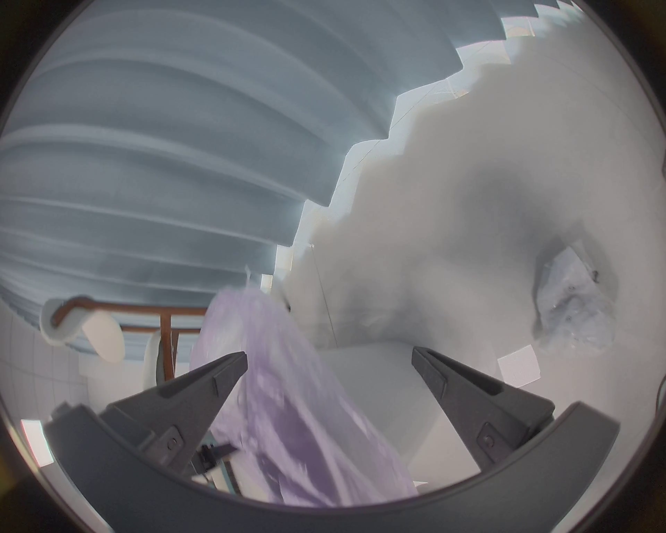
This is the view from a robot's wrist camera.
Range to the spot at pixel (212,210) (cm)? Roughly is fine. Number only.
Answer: 39
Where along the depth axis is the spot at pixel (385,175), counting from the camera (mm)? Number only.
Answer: 353
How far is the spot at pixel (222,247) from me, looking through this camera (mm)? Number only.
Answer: 514
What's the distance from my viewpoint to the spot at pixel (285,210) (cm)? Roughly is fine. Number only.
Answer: 50
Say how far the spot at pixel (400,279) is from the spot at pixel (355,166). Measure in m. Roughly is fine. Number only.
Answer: 0.31
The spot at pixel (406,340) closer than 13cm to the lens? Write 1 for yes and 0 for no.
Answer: 0
